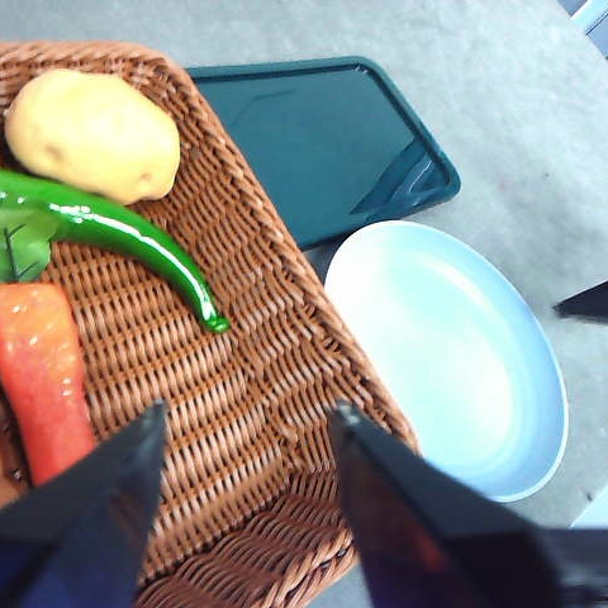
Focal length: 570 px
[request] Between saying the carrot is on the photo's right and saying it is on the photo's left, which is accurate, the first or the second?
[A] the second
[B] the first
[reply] [A] the second
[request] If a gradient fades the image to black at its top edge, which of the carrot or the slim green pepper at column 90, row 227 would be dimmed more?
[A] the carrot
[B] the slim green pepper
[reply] [B] the slim green pepper
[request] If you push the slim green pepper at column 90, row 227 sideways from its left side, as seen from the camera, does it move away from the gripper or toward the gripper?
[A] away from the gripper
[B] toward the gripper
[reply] [B] toward the gripper
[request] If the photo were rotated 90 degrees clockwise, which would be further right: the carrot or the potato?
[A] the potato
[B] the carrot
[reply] [A] the potato
